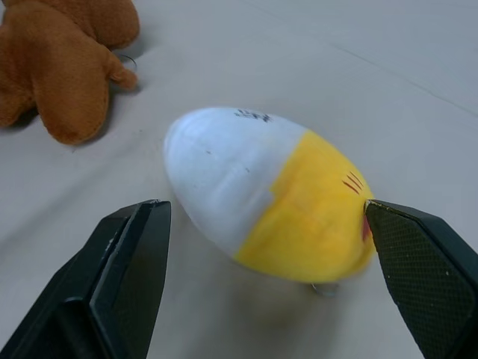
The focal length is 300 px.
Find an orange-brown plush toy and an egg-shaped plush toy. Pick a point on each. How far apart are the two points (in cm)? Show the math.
Orange-brown plush toy: at (58, 65), depth ≈ 14.7 cm
Egg-shaped plush toy: at (266, 188), depth ≈ 9.9 cm
Gap in the image plane ≈ 11.6 cm
Depth gap = 14.7 - 9.9 = 4.8 cm
Total distance = sqrt(gap in the image plane^2 + depth gap^2) = sqrt(11.6^2 + 4.8^2) = 12.6 cm
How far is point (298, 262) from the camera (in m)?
0.102
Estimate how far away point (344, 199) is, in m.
0.105
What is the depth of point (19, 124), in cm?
15.6
